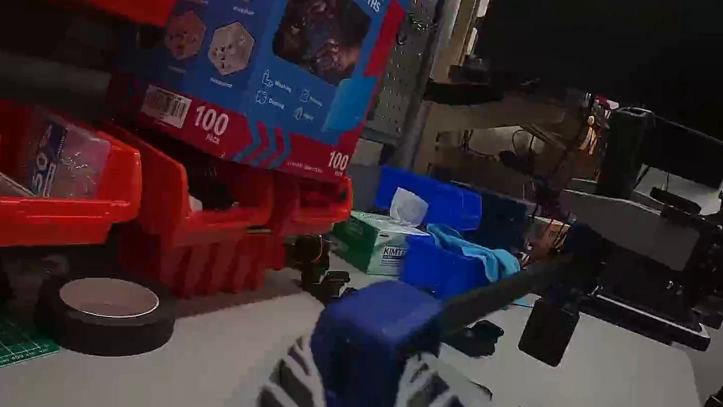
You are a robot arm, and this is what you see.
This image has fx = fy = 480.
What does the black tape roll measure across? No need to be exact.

10 cm.

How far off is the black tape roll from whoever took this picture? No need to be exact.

35 cm.

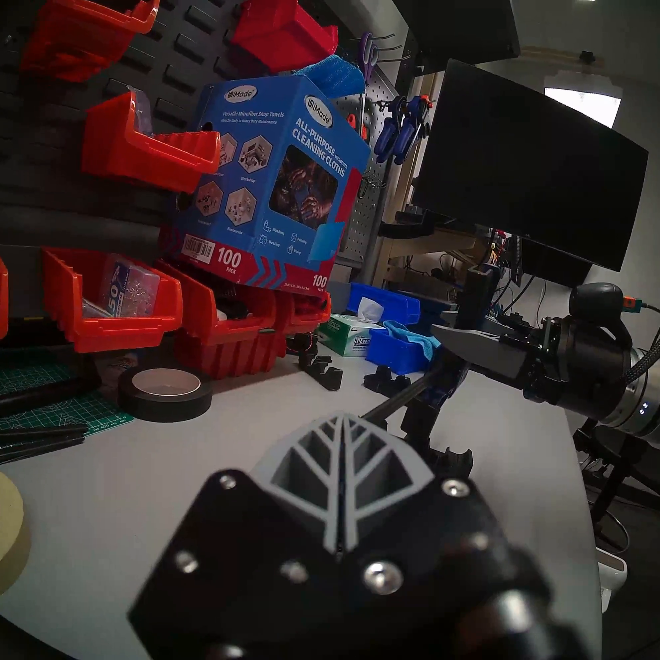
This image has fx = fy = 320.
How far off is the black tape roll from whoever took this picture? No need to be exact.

34 cm.

